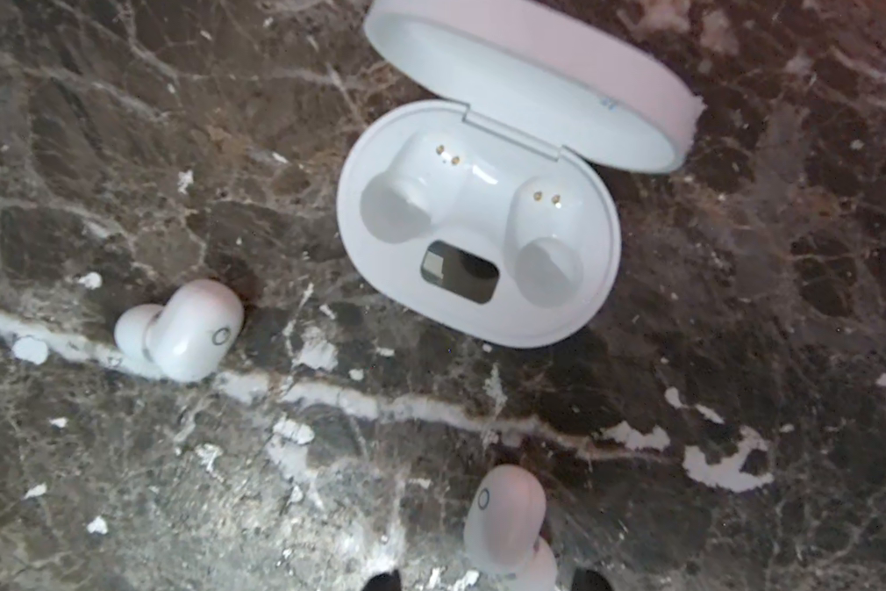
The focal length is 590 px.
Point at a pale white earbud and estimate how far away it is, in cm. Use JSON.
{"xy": [508, 505], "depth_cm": 13.1}
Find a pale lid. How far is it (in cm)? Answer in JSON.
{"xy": [496, 52], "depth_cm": 8.8}
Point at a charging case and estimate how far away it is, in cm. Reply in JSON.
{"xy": [473, 201], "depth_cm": 12.0}
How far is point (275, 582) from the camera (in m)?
0.139
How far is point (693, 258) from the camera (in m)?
0.139
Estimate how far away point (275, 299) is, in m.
0.139
